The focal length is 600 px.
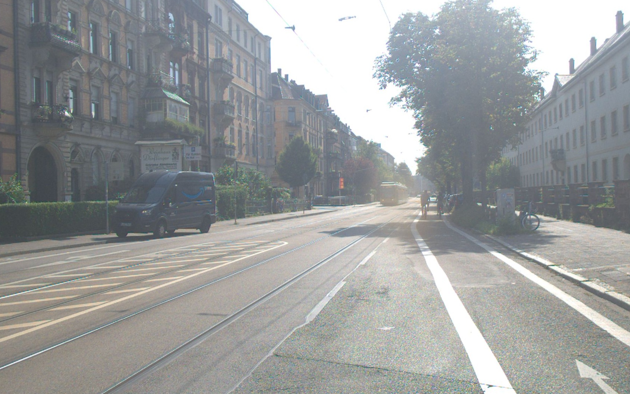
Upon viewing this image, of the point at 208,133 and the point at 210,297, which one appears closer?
the point at 210,297

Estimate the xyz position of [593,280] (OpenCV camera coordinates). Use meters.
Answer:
(4.71, 1.35, 10.09)

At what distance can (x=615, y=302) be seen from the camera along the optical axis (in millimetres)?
8529

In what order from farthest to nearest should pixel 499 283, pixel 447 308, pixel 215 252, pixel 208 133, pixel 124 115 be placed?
1. pixel 208 133
2. pixel 124 115
3. pixel 215 252
4. pixel 499 283
5. pixel 447 308

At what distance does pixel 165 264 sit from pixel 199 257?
1.62 meters

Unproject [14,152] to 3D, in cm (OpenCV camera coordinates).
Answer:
(-1439, -204, 2942)

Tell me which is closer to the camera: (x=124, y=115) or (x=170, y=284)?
(x=170, y=284)

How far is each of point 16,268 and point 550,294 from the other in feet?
38.2

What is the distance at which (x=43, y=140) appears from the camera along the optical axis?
3137 cm

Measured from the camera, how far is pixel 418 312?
7666 mm

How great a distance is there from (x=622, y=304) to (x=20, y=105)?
28.8m

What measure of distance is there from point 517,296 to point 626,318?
1.58 meters

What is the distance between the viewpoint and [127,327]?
23.7 ft

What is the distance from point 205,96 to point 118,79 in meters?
15.3

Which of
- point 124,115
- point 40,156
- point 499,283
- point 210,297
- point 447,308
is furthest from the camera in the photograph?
point 124,115

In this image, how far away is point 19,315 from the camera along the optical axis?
8.25 meters

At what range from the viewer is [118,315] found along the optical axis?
320 inches

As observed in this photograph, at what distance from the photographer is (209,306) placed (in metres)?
8.55

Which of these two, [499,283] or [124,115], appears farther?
[124,115]

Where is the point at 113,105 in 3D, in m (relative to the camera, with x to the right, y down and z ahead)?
(-12.77, -5.54, 38.76)

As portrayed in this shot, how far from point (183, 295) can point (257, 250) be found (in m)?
7.68

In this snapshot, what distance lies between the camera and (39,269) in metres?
13.9

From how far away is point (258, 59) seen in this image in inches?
2726
